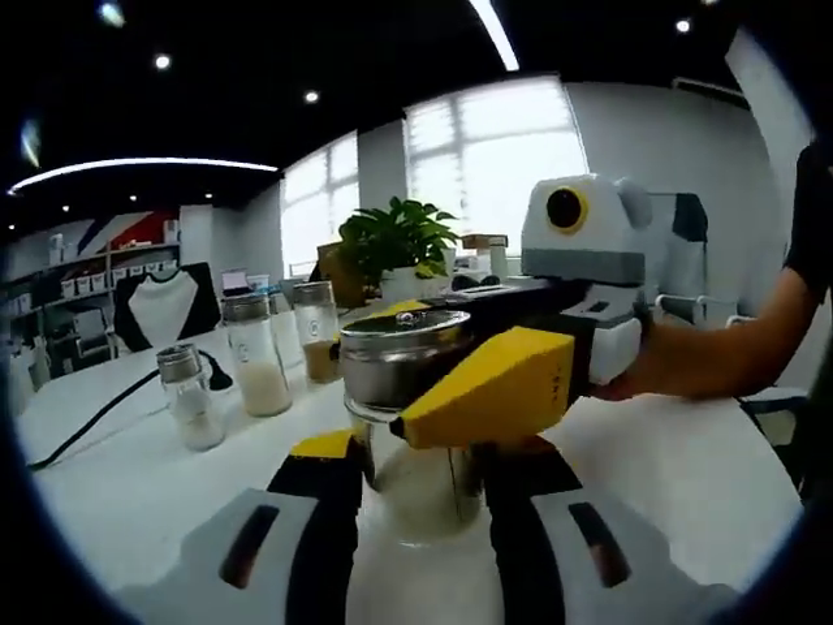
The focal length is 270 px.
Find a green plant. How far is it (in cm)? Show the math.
Position in the image: (406, 235)
Edge pixels: (339, 249), (450, 230)
Span in pixels = √((450 − 339)² + (249 − 230)²) = 113 px
Physical span ≈ 35.7 cm
Distance from the camera = focal length × physical span / span in pixels = 270 × 35.7 / 113 = 85.3 cm
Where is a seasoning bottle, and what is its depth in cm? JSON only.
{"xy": [258, 365], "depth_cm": 22.2}
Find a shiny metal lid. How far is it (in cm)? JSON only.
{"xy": [250, 306], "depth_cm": 21.6}
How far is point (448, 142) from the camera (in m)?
2.298
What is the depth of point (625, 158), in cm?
149.7
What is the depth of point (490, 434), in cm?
7.0
